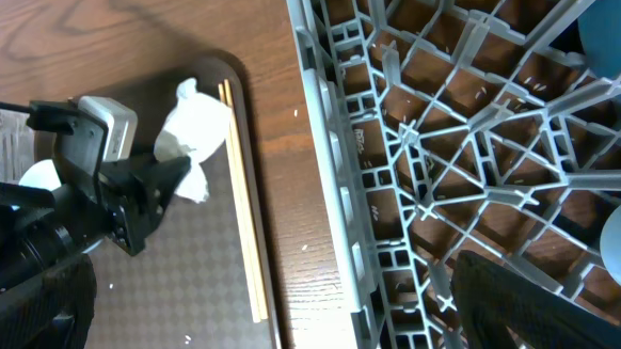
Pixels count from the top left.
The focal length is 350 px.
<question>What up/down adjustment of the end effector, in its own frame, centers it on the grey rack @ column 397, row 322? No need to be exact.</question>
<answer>Down: 17 cm.</answer>
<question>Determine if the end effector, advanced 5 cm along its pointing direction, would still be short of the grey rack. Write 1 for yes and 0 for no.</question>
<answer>1</answer>
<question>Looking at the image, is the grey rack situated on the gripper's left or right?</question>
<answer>Right.</answer>
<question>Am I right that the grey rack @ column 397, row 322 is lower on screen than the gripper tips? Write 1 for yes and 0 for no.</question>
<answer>1.</answer>
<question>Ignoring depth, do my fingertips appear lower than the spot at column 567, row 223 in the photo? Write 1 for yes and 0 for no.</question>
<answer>1.</answer>
